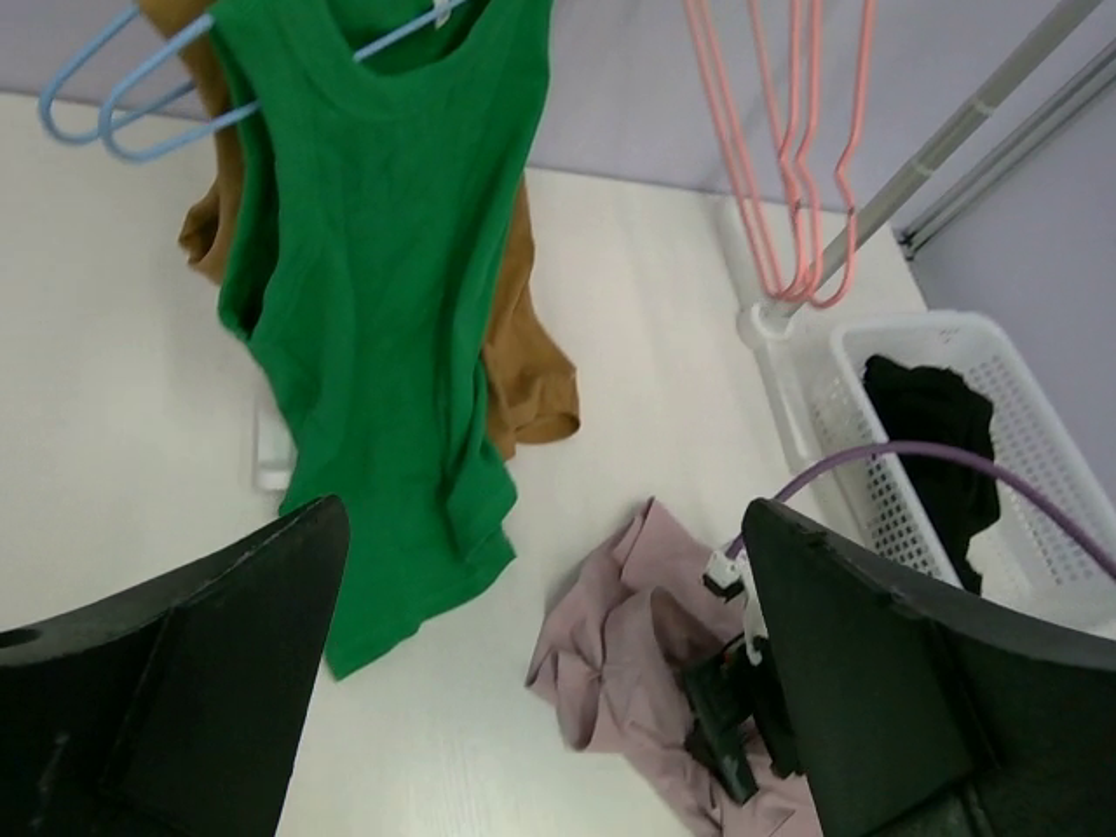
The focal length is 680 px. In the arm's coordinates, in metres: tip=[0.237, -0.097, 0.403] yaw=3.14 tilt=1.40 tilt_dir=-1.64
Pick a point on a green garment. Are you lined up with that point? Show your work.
Green garment: at (386, 161)
Going straight down, the gripper lands at: (365, 717)
Offset right in the image: about -0.052 m (measured in the arm's xy plane; from this camera angle, the point appears right of the landing spot)
Offset up in the image: about 0.262 m
Image right, in the arm's axes = (cos(yaw), sin(yaw)) = (cos(3.14), sin(3.14)) = (-1.000, 0.002)
Image up, in the arm's axes = (-sin(yaw), cos(yaw)) = (-0.002, -1.000)
Move = offset right * image right + offset up * image up = -0.052 * (-1.000, 0.002) + 0.262 * (-0.002, -1.000) = (0.051, -0.262) m
New position = tip + move = (0.237, -0.097) + (0.051, -0.262) = (0.288, -0.359) m
Length of the move = sqrt(0.051^2 + (-0.262)^2) = 0.267 m
Lined up (within 0.02 m)? 0.267 >= 0.02, so no
